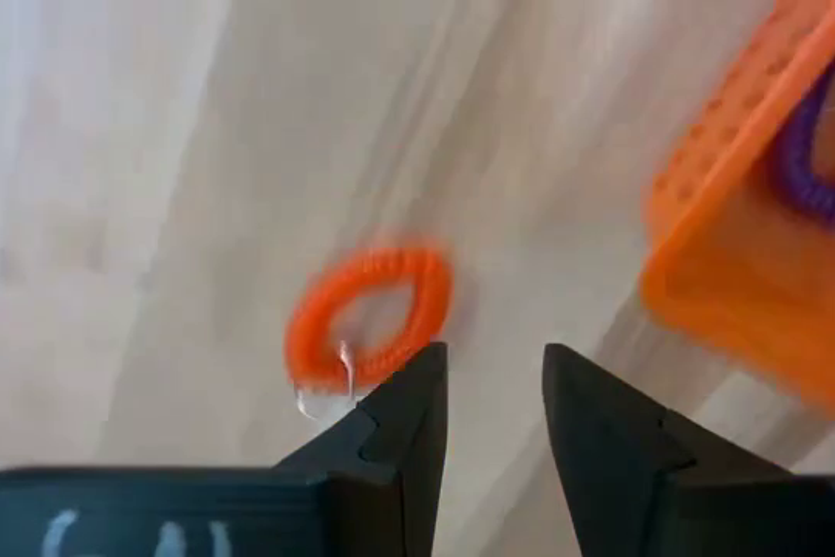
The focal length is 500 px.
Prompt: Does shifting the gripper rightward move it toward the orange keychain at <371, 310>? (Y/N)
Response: N.

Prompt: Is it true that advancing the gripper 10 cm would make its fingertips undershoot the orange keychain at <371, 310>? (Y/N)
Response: N.

